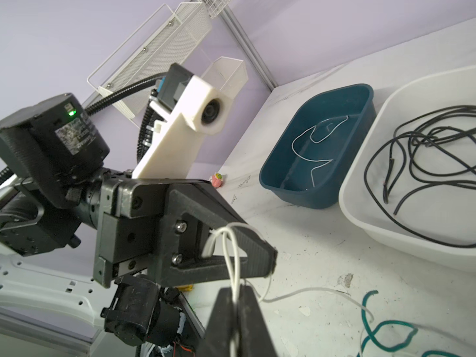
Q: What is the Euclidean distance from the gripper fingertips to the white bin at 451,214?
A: 30.3 centimetres.
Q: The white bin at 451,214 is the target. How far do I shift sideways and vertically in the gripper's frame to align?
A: Right: 25.7 centimetres, down: 7.0 centimetres.
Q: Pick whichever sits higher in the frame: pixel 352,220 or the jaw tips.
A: Pixel 352,220.
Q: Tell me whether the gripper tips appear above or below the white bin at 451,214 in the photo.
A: Below.
